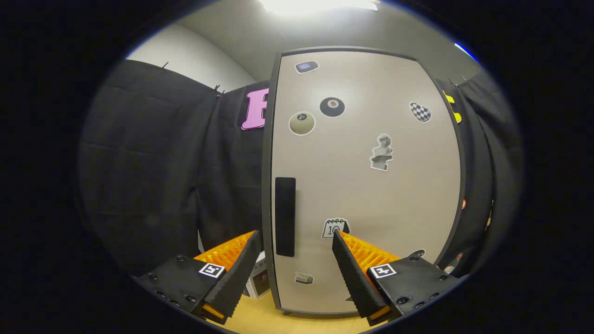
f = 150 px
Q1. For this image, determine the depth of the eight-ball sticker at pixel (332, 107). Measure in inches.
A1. ~9.1 in.

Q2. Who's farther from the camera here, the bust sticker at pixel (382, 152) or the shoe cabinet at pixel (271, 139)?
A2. The shoe cabinet.

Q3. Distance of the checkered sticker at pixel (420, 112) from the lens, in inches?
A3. ~7.4 in.

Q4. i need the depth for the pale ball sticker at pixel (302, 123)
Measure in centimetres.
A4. ~24.1 cm.

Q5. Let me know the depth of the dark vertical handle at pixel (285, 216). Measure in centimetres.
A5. ~22.8 cm.

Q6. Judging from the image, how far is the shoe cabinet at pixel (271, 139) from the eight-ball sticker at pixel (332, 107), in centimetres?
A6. ~12.1 cm.

